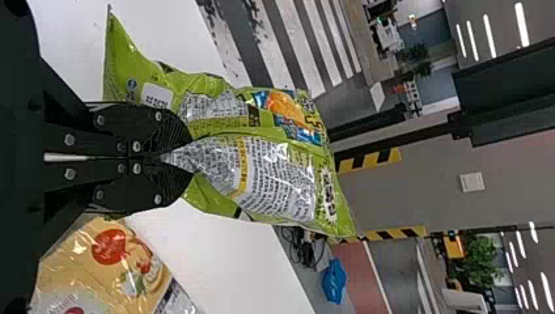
Operator: Could you estimate how far the point at (295, 29) is from the camera, in feet? Just the number.
Robot: 10.2
Operator: Looking at this photo, what's the depth of the point at (512, 221), in feet? Just the number.
Robot: 6.0
Operator: How far do you reckon the point at (386, 264) is from the point at (454, 288), in feet? Just the number.
Robot: 18.7
